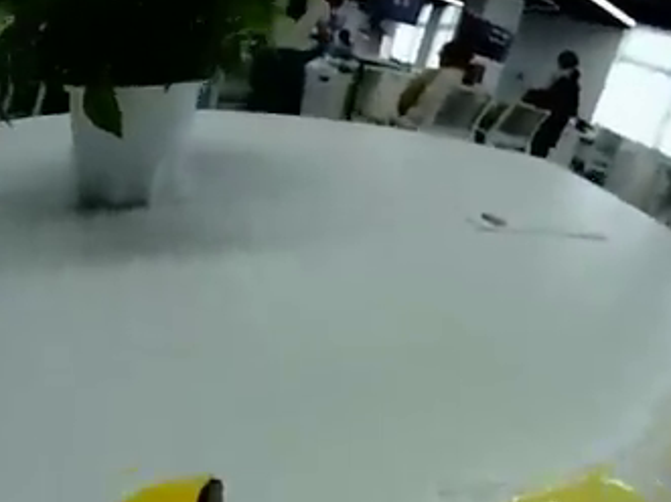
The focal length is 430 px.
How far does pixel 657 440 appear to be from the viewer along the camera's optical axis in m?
0.222

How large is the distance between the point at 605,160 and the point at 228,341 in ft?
14.896

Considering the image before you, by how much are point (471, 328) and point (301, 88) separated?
8.423 ft

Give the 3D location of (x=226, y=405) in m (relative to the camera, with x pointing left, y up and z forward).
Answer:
(0.064, -0.083, 0.223)

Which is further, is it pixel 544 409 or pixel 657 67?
pixel 657 67

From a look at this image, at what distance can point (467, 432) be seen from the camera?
8.97 inches

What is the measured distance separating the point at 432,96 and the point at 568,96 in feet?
4.815

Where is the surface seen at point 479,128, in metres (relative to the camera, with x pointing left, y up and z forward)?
(-0.973, 0.878, 2.812)

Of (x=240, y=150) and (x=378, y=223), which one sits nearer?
(x=378, y=223)

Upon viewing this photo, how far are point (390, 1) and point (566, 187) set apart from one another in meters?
2.656

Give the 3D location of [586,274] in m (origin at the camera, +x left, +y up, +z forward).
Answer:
(-0.309, -0.026, 0.465)

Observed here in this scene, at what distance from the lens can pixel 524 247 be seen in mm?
497

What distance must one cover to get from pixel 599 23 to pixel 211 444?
6.172 metres

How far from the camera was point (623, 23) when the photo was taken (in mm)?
3927

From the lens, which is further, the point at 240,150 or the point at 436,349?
the point at 240,150

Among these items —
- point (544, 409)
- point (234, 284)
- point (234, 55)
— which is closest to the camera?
point (544, 409)

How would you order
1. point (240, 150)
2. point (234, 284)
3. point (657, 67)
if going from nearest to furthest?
point (234, 284) → point (240, 150) → point (657, 67)

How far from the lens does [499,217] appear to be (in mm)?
580

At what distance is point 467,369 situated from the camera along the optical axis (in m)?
0.279

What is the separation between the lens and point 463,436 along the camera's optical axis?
22.4 centimetres

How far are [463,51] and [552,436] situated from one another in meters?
2.539

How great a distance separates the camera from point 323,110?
300.6cm

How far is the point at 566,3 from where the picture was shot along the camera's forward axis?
14.781 ft
